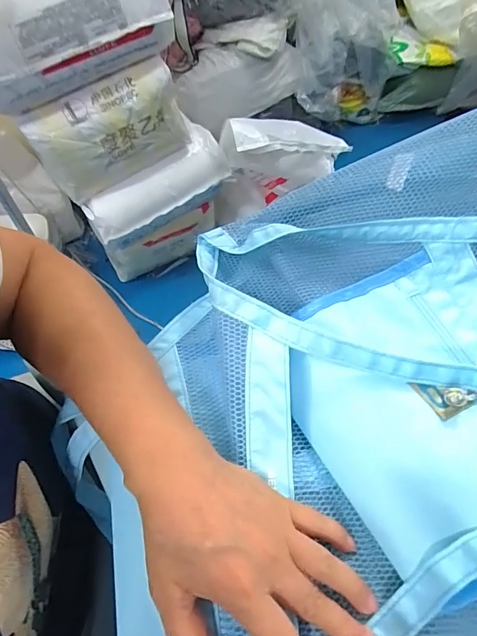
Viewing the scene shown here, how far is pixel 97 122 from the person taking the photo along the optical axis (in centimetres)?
80.2

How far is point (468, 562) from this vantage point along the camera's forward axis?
22.8 centimetres

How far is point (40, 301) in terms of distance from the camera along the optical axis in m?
0.301

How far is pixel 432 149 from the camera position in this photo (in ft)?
1.183

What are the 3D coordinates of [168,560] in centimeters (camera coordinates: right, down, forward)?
(-3.8, 13.1, 22.9)

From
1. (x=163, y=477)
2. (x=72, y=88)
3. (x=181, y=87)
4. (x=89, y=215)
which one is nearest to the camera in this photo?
(x=163, y=477)

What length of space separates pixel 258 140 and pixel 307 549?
0.932 meters

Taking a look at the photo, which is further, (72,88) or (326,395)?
(72,88)

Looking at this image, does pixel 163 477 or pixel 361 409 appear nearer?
pixel 163 477

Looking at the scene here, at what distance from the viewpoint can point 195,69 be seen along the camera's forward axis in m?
0.993

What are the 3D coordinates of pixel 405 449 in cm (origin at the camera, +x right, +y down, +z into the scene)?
(10.8, 8.5, 27.3)

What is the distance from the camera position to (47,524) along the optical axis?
0.290 metres

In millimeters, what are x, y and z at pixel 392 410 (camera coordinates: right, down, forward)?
(103, 62, 282)

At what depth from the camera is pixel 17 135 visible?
115.0 cm

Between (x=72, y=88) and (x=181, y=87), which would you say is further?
(x=181, y=87)

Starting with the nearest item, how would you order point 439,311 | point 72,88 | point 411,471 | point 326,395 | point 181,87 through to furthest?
1. point 411,471
2. point 326,395
3. point 439,311
4. point 72,88
5. point 181,87

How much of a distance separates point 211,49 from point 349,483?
1.009 metres

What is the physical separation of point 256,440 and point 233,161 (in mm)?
856

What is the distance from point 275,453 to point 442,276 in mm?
195

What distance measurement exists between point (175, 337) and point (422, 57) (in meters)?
1.529

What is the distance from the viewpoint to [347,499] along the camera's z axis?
28.5 centimetres

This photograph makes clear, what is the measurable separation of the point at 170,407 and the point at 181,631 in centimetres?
12.1

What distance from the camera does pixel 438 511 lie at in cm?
25.2
